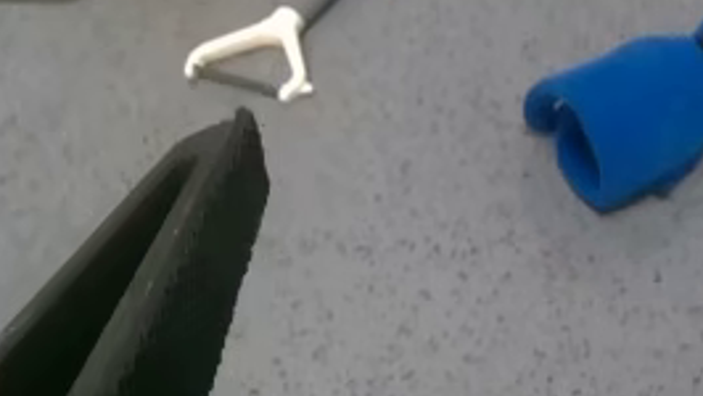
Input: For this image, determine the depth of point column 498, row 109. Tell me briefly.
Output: It's 425 millimetres away.
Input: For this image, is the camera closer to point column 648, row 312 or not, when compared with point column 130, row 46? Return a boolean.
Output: true
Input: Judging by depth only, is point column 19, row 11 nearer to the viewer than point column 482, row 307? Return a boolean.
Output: false
